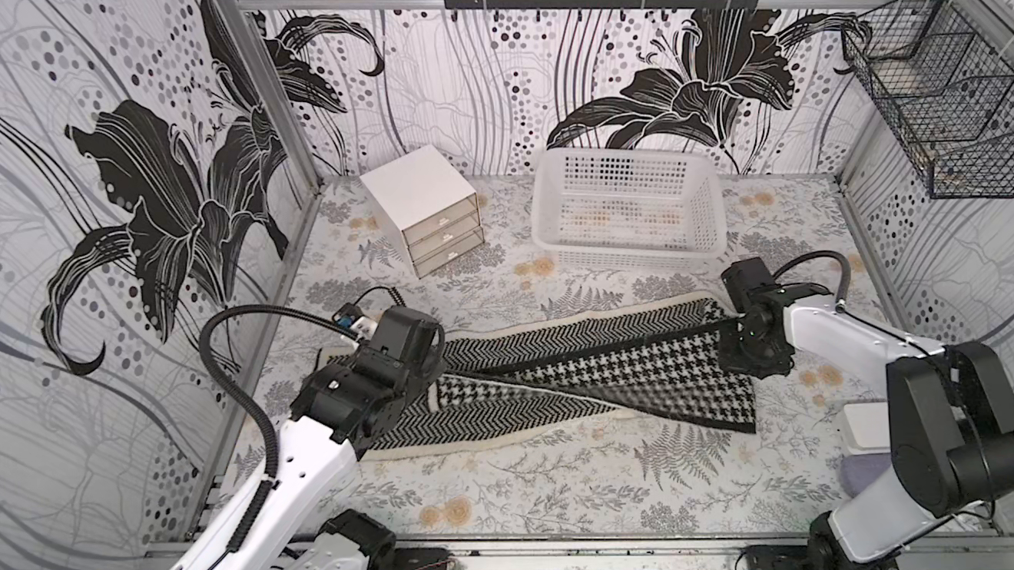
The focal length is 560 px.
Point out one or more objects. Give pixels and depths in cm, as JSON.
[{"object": "small white drawer cabinet", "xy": [435, 215], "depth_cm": 99.7}, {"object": "white plastic perforated basket", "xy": [596, 209], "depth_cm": 116.8}]
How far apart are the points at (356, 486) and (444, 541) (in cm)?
15.7
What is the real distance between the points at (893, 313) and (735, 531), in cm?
52.6
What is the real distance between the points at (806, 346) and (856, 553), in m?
0.233
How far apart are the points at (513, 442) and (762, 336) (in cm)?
40.7
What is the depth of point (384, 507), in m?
0.817
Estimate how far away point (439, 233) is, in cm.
103.0
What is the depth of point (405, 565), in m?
0.756
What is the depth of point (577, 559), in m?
0.774
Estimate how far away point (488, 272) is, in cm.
108.1
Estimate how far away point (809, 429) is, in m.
0.884
